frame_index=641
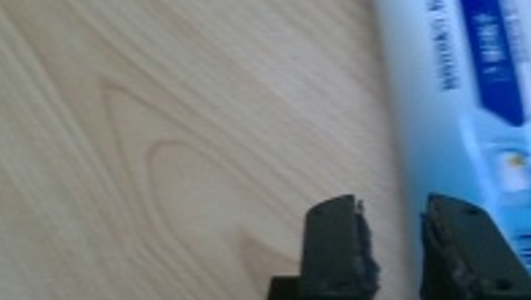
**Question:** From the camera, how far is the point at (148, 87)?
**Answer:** 191 millimeters

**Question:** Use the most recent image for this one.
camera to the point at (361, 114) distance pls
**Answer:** 170 millimeters

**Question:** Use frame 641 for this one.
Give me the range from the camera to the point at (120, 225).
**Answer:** 172 millimeters

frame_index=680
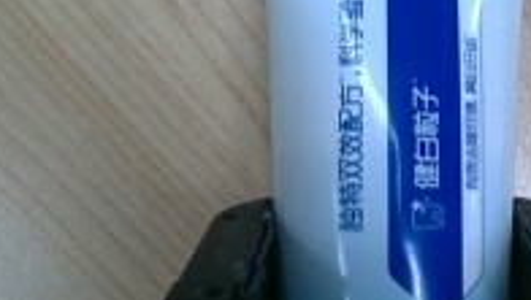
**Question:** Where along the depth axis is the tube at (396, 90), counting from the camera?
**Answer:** 78 millimeters

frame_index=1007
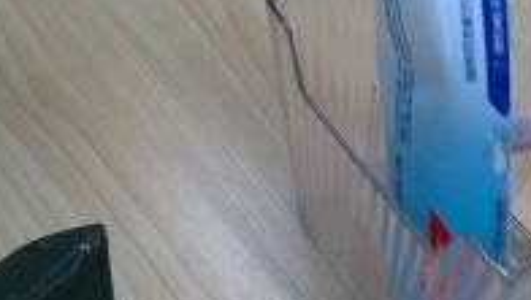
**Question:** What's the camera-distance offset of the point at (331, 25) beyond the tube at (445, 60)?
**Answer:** 34 millimeters

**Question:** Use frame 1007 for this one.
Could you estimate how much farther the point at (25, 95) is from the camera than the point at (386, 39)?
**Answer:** 129 millimeters

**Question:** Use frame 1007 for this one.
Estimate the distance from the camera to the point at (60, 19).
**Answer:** 342 millimeters

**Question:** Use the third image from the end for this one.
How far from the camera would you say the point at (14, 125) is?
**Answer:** 196 millimeters

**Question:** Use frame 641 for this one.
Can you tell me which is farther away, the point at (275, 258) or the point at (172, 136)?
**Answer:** The point at (172, 136)

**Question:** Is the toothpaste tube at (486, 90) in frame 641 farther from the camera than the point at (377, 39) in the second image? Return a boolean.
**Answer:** True

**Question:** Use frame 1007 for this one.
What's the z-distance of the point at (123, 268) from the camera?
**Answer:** 242 millimeters

